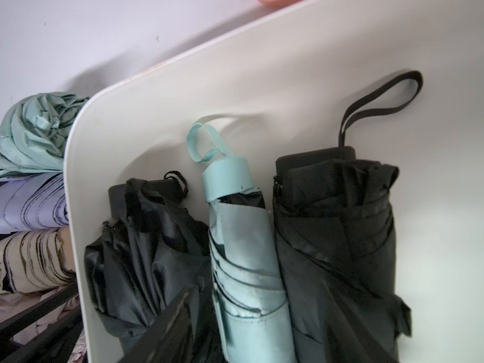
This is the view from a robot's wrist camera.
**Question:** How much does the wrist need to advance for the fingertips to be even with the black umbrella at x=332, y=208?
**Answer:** About 0.024 m

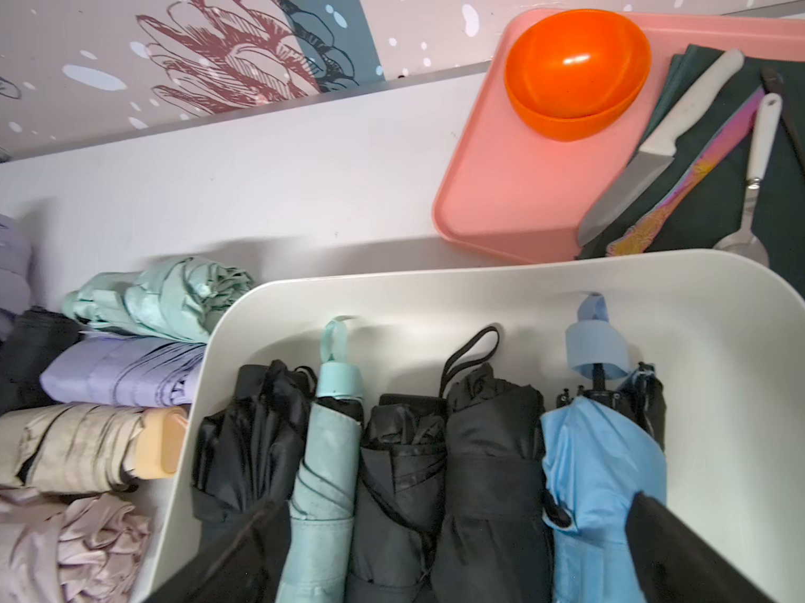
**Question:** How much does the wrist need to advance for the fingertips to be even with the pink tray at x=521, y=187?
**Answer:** About 0.277 m

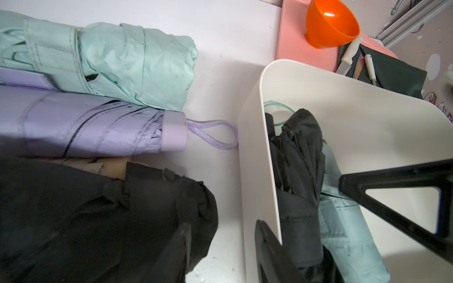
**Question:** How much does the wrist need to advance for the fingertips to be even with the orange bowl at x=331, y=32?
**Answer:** About 0.278 m

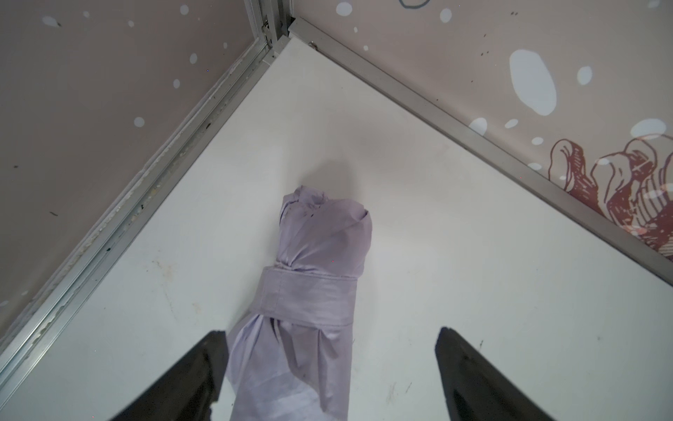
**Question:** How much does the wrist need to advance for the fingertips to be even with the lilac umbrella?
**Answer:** About 0.032 m

